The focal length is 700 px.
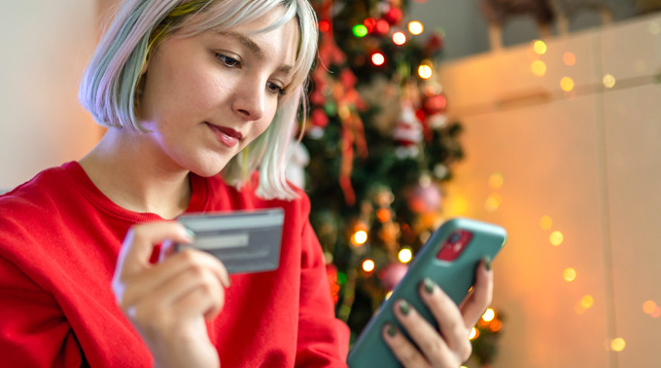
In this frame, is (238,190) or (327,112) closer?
(238,190)

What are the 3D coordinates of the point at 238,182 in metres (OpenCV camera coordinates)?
(-0.14, 0.00, 1.08)

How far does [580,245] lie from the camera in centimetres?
210

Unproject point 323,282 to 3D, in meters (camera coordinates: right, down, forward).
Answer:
(-0.01, 0.15, 1.08)

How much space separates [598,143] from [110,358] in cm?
168

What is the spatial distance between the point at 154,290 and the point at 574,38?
6.16 feet

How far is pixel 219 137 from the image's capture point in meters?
0.88

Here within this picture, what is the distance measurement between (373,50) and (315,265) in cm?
111

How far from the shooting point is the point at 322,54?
189 cm

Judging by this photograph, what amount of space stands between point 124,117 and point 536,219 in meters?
1.62

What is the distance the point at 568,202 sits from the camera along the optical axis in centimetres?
214

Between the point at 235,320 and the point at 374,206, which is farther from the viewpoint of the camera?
the point at 374,206

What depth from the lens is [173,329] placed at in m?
0.56

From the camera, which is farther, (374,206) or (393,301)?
(374,206)

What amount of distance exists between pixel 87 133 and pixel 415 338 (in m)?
1.10

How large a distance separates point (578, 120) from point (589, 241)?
1.18ft

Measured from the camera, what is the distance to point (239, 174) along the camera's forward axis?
1078 mm

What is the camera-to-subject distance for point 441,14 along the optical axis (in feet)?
9.70

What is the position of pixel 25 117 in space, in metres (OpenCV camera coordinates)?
(-0.62, -0.14, 1.41)

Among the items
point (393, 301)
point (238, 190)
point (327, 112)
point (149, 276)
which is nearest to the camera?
point (149, 276)

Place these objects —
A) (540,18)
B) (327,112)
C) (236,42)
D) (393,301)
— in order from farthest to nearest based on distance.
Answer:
(540,18) → (327,112) → (236,42) → (393,301)

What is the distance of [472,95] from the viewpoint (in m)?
2.39

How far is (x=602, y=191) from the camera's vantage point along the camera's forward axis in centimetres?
206
